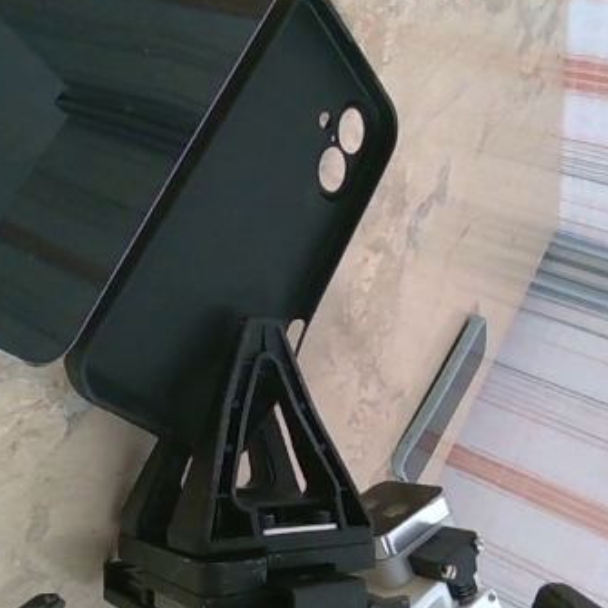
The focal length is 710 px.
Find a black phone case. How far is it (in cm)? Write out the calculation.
Position in the image: (245, 238)
Edges: (138, 423), (358, 48)
Apparent size = √((358 - 138)² + (423 - 48)²) = 435 px
Real size ≈ 15.0 cm
Depth = focal length × real size / apparent size = 710 × 15.0 / 435 = 24.5 cm
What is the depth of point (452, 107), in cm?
38.7
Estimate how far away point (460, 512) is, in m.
0.787
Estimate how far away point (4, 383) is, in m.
0.189
